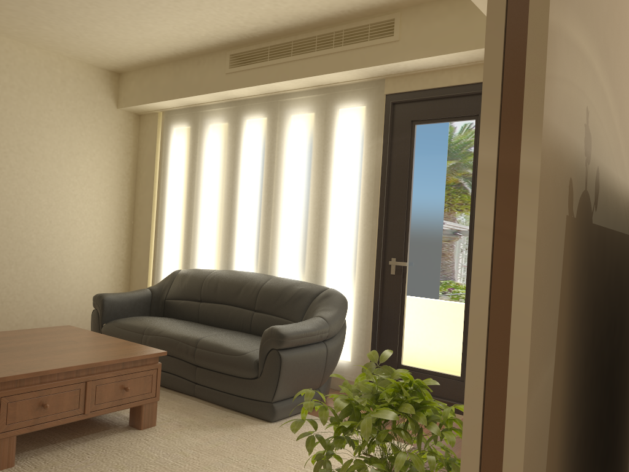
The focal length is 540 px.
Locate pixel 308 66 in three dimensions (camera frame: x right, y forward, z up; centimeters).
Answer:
(-5, 455, 142)

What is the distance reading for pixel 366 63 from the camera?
13.8ft

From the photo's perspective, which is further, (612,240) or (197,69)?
(197,69)

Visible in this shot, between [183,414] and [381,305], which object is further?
[381,305]

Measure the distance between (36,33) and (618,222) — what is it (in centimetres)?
519

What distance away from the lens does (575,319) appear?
1.21m

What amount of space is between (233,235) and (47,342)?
217cm

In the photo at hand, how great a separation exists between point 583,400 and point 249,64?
4606 millimetres

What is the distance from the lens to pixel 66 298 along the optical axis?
5803 mm

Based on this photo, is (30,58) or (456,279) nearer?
(456,279)

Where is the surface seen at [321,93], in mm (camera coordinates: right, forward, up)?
(62, 4802, 1259)

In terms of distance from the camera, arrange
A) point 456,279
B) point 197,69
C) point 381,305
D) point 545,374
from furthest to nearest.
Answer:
point 197,69
point 381,305
point 456,279
point 545,374

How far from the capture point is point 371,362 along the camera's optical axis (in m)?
1.48

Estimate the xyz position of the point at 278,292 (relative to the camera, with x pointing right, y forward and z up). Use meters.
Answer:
(-0.30, 4.49, -0.47)

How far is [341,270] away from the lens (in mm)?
4598

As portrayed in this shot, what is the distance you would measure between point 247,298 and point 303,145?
57.2 inches

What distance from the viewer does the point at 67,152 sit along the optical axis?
5741 mm

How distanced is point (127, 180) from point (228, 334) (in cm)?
292

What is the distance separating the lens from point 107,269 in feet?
20.3

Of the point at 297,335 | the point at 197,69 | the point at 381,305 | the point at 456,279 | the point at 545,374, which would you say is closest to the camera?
the point at 545,374

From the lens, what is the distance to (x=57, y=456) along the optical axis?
9.64 feet

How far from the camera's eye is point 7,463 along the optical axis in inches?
109

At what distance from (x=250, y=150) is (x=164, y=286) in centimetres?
158
